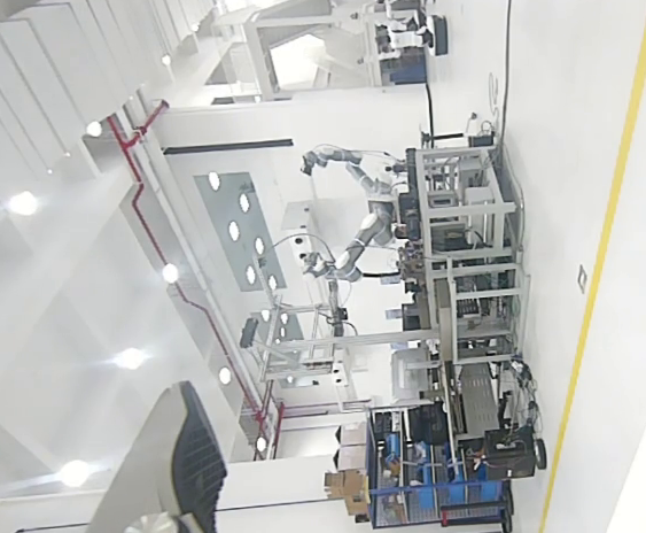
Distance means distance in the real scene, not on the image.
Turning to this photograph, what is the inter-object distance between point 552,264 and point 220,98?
472.2 centimetres

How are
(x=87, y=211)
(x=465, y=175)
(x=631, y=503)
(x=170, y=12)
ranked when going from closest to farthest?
(x=631, y=503), (x=465, y=175), (x=87, y=211), (x=170, y=12)

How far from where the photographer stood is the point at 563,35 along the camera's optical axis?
2.852 m

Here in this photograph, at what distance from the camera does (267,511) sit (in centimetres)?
587.0

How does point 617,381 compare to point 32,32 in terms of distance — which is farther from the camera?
point 32,32

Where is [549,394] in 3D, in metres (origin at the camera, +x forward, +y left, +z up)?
(3.491, -1.702, -0.960)

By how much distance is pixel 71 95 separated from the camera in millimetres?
4848

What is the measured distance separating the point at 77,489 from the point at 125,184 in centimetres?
306.6

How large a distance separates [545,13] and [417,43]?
2.914 metres

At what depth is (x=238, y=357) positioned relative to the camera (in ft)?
23.147

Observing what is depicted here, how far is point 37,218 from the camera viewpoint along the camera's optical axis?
17.499 ft

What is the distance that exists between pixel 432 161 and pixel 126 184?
3.198 m

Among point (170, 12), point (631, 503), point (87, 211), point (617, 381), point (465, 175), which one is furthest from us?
point (170, 12)

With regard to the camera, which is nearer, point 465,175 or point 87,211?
point 465,175

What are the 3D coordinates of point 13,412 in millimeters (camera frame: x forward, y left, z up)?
(4891, 2495, -1298)

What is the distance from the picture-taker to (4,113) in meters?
4.365

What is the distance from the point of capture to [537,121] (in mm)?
3484

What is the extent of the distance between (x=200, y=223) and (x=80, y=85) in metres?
2.308

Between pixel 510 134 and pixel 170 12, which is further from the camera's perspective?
pixel 170 12

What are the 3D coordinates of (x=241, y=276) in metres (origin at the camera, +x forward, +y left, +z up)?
(7.155, 0.953, -0.198)

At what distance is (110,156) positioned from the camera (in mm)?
6133

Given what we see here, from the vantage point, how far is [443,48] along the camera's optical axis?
5.969m

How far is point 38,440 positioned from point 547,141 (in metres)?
4.933
